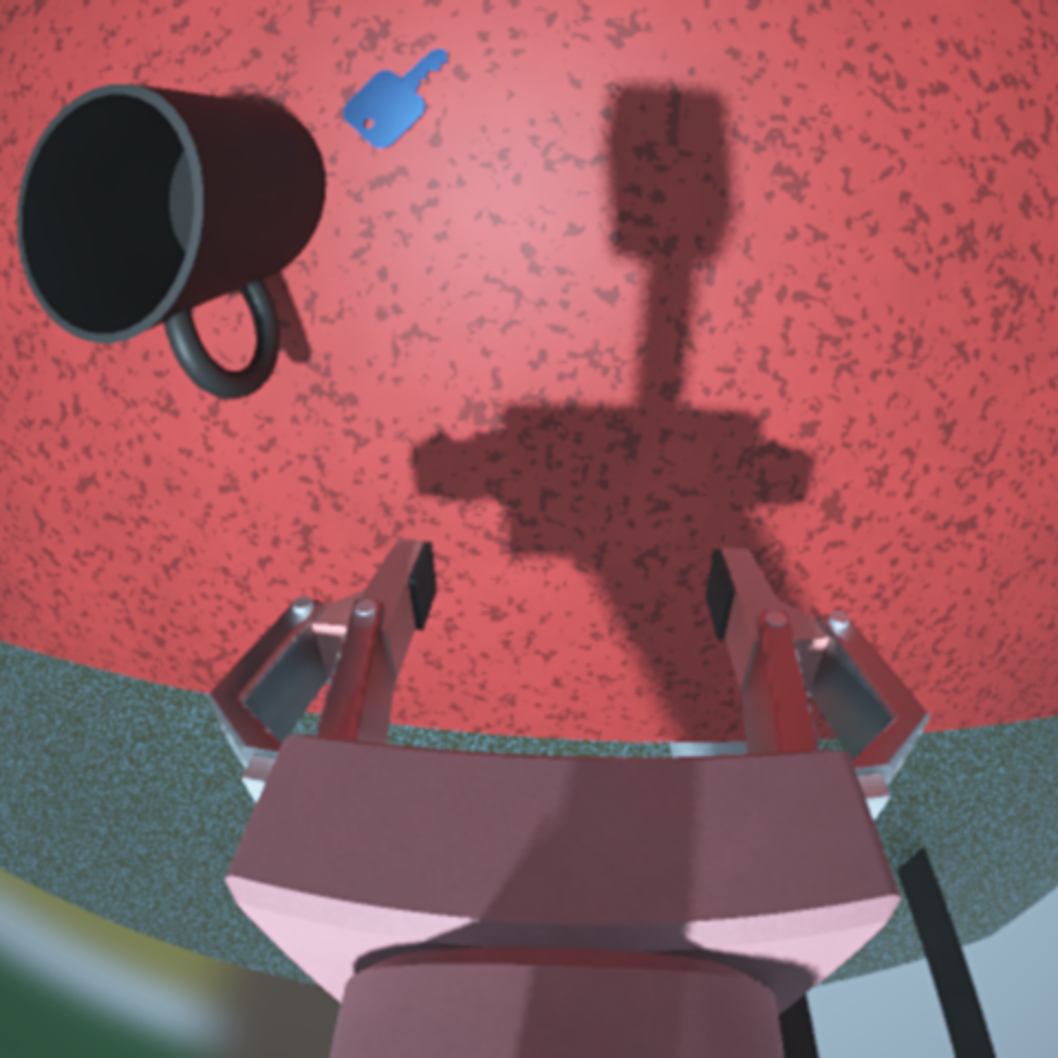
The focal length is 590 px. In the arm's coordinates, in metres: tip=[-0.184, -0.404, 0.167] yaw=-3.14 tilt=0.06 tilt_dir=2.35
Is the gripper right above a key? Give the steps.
Key: pixel (391, 102)
Going straight down, the gripper lands at: (565, 411)
Error right in the picture ≈ -0.067 m
Error up in the picture ≈ 0.129 m
Picture right, in the arm's axes = (cos(yaw), sin(yaw)) = (cos(-3.14), sin(-3.14)) = (-1.000, -0.002)
Picture up, in the arm's axes = (-sin(yaw), cos(yaw)) = (0.002, -1.000)
Move = error right × picture right + error up × picture up = -0.067 × (-1.000, -0.002) + 0.129 × (0.002, -1.000) = (0.067, -0.129) m
New position = tip + move = (-0.184, -0.404) + (0.067, -0.129) = (-0.117, -0.533) m
Length of the move = √(0.067² + (-0.129)²) = 0.145 m
Lined up (within 0.02 m)? 0.145 ≥ 0.02, so no
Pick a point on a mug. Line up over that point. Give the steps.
Mug: pixel (139, 214)
Going straight down, the gripper lands at: (565, 411)
Error right in the picture ≈ -0.169 m
Error up in the picture ≈ 0.101 m
Picture right, in the arm's axes = (cos(yaw), sin(yaw)) = (cos(-3.14), sin(-3.14)) = (-1.000, -0.002)
Picture up, in the arm's axes = (-sin(yaw), cos(yaw)) = (0.002, -1.000)
Move = error right × picture right + error up × picture up = -0.169 × (-1.000, -0.002) + 0.101 × (0.002, -1.000) = (0.169, -0.101) m
New position = tip + move = (-0.184, -0.404) + (0.169, -0.101) = (-0.015, -0.505) m
Length of the move = √(0.169² + (-0.101)²) = 0.197 m
Lined up to begin with (within 0.02 m)? 0.197 ≥ 0.02, so no
